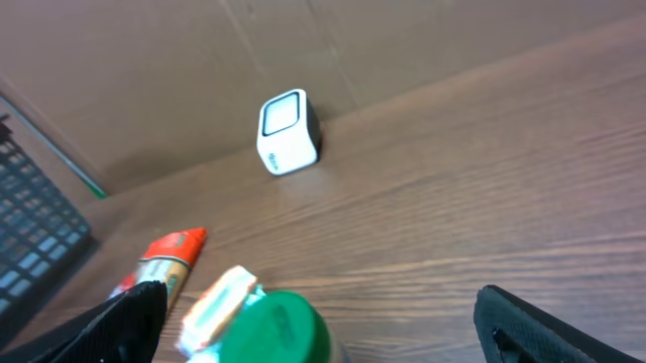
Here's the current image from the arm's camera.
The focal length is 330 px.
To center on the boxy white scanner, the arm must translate left.
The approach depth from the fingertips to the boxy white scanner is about 409 mm.
